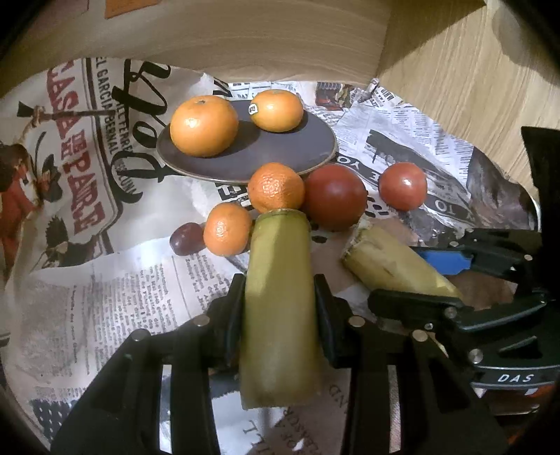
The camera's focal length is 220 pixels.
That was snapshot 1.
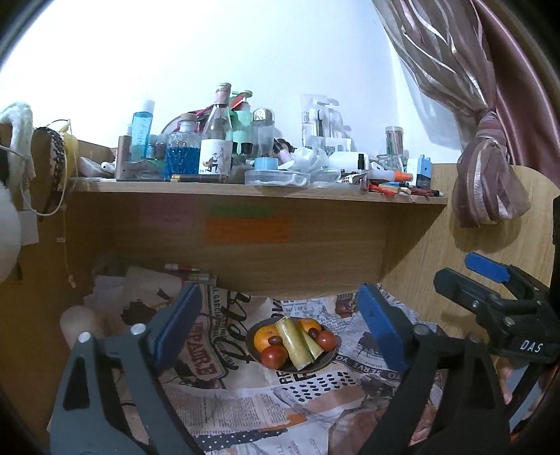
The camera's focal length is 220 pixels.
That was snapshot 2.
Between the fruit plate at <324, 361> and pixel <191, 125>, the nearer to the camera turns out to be pixel <191, 125>.
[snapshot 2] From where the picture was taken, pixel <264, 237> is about 529 mm away.
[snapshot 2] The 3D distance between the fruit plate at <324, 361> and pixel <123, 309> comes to 413 mm.
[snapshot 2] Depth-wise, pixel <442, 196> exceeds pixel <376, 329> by 296 mm.
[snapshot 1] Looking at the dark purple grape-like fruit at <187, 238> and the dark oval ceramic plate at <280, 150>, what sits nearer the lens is the dark purple grape-like fruit.
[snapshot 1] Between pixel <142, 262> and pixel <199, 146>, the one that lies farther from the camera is pixel <199, 146>.
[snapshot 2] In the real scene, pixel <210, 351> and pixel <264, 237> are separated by 298 mm, point to point.
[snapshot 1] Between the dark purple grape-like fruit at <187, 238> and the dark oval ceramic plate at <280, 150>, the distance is 136 mm.
